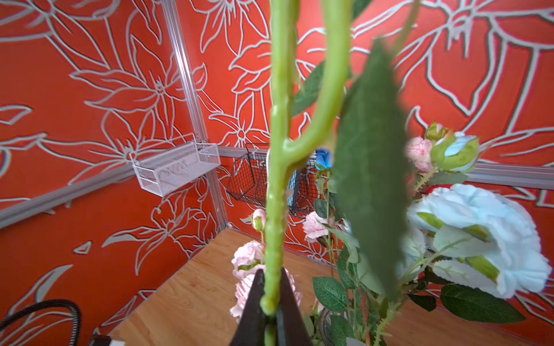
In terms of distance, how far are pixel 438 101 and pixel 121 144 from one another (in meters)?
0.866

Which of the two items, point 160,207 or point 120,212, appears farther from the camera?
point 160,207

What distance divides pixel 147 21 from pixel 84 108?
34.5 centimetres

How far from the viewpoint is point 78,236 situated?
0.567 metres

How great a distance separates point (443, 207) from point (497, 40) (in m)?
0.394

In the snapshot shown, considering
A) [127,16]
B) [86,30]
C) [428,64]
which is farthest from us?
[127,16]

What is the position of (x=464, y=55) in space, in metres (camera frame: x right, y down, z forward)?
(0.357, -0.192, 0.355)

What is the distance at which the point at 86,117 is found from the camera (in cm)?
55.7

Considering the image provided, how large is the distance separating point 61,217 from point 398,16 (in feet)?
3.080

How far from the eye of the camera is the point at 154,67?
693mm

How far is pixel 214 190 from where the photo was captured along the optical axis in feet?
3.115

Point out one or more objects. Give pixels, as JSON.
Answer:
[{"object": "tall pink stem", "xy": [277, 195]}]

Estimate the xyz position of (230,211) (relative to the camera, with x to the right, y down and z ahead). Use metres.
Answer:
(-0.198, 0.210, 0.972)

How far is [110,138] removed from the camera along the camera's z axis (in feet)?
1.989

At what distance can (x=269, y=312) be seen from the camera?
2.79 inches

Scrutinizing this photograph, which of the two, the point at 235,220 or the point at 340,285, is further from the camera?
the point at 235,220

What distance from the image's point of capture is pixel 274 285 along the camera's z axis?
71 mm

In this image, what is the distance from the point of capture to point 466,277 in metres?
0.131
